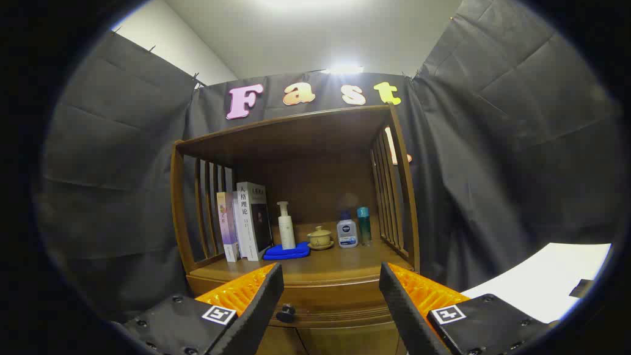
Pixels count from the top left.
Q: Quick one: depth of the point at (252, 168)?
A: Around 793 mm.
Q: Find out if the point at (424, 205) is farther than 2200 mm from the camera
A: no
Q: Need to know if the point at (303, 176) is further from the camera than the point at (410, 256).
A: yes
